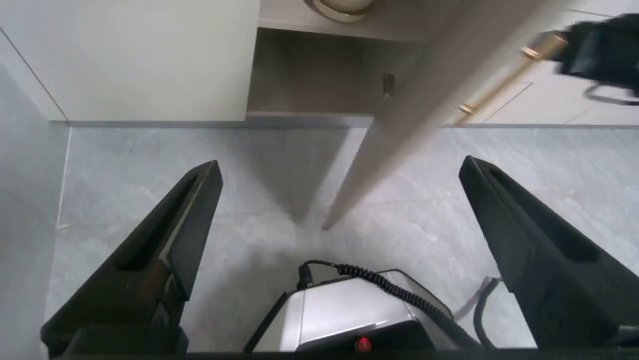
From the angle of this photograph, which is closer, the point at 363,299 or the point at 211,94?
the point at 363,299

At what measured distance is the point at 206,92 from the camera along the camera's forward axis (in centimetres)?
73.0

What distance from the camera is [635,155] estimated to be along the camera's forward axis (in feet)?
5.070

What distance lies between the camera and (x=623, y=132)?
1.585 meters

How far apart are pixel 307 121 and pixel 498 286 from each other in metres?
0.789

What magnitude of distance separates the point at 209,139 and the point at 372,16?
53.7 centimetres

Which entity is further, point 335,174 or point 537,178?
point 537,178

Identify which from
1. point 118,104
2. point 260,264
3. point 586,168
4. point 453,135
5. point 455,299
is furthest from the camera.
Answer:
point 586,168

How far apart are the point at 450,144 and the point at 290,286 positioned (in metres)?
0.794

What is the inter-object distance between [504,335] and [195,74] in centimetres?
109.7

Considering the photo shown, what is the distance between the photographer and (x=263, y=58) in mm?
905

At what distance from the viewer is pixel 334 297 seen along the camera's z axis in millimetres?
606

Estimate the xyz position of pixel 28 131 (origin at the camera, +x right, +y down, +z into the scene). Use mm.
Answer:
(-570, -106, 643)

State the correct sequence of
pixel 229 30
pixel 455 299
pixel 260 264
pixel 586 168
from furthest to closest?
pixel 586 168, pixel 455 299, pixel 260 264, pixel 229 30

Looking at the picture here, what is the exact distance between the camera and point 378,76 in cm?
90.7

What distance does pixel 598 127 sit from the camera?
1.506 m

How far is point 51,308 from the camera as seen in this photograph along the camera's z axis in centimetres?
67.6

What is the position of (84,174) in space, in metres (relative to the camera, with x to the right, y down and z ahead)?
(-0.568, -0.026, 0.795)

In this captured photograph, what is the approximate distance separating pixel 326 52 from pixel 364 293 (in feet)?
2.317

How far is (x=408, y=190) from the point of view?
3.486 ft

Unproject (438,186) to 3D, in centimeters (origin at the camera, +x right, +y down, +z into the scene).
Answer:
(41.4, 0.5, 110.8)

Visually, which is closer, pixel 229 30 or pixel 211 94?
pixel 229 30

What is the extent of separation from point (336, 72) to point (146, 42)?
53.7 cm
